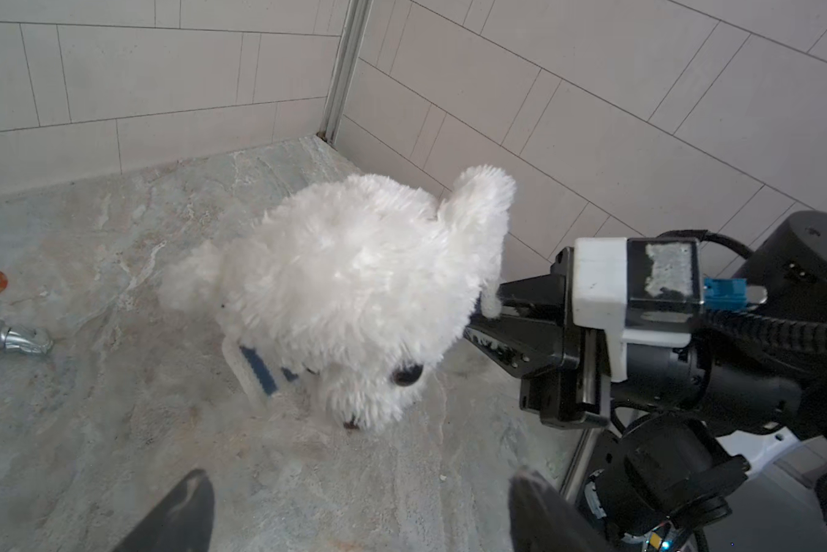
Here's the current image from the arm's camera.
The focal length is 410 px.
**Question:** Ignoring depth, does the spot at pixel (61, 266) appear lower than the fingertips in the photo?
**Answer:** No.

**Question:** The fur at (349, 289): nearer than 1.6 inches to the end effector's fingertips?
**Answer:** No.

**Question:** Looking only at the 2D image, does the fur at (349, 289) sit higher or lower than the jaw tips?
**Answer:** Higher.

